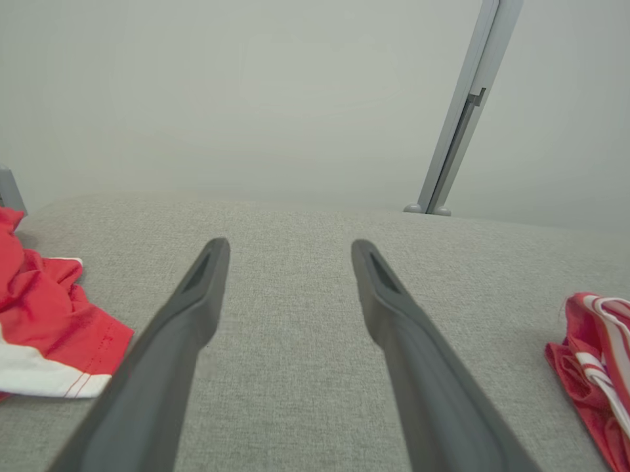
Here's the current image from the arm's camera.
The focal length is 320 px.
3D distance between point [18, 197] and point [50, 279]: 29.3 inches
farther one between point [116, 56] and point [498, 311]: point [116, 56]
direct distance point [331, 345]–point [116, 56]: 26.2 inches
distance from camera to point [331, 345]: 9.2 inches
